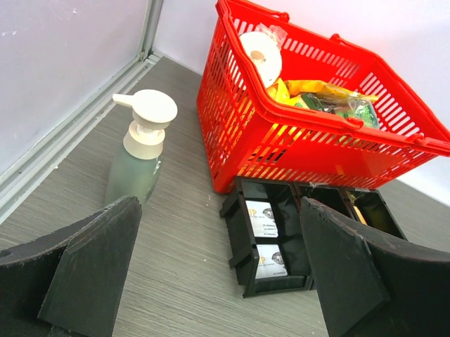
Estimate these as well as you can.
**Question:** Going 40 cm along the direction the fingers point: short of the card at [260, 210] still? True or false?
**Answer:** False

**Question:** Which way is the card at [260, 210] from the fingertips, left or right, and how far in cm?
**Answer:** Right by 6.8 cm

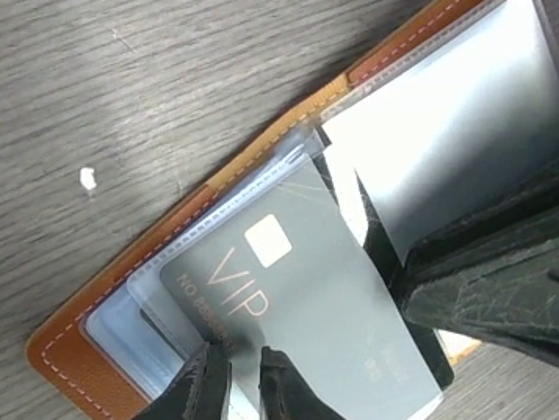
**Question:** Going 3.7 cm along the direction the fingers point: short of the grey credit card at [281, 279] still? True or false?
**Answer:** False

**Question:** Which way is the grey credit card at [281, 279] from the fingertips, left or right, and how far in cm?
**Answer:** Right by 1.0 cm

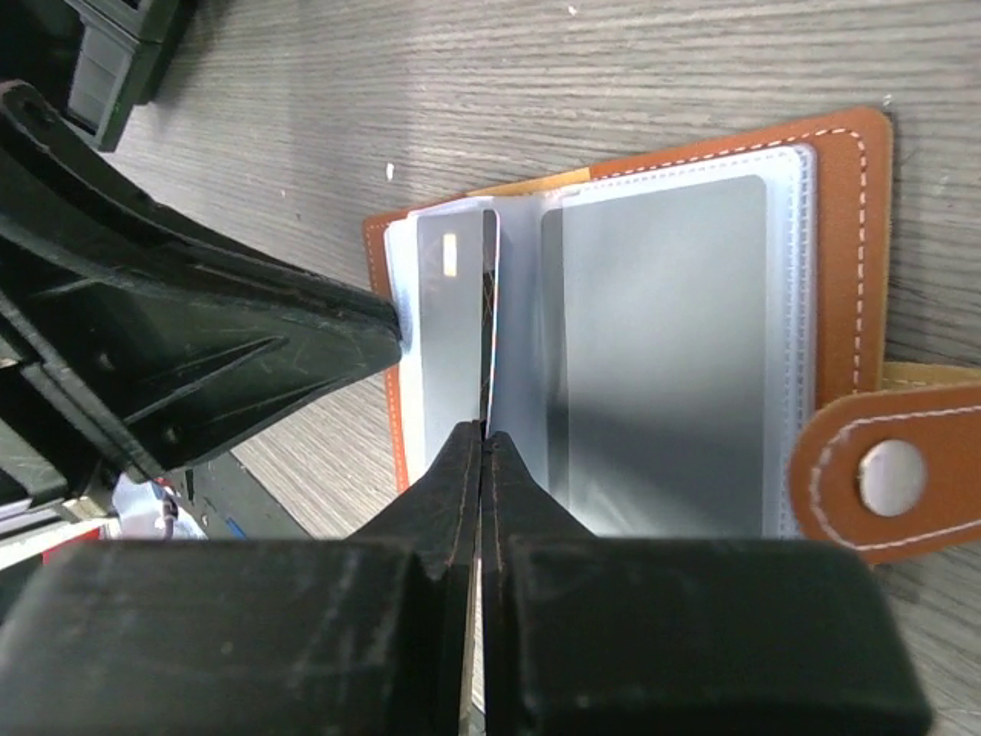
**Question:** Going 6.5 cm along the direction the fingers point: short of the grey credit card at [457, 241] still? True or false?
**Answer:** False

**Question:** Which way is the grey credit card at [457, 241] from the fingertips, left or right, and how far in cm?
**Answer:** Left by 0.6 cm

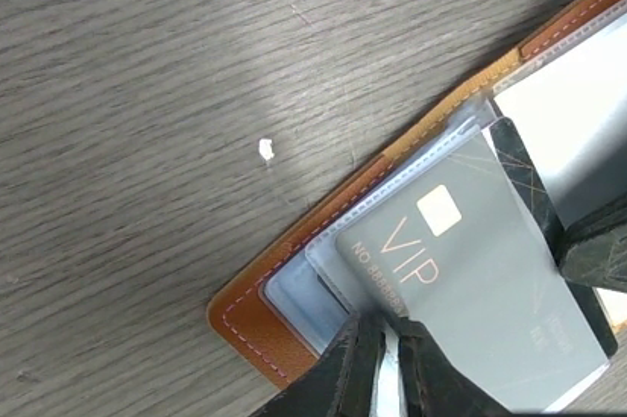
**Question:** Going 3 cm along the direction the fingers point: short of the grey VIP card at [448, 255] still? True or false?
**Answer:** False

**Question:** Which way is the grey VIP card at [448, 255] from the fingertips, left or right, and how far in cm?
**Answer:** Right by 1.6 cm

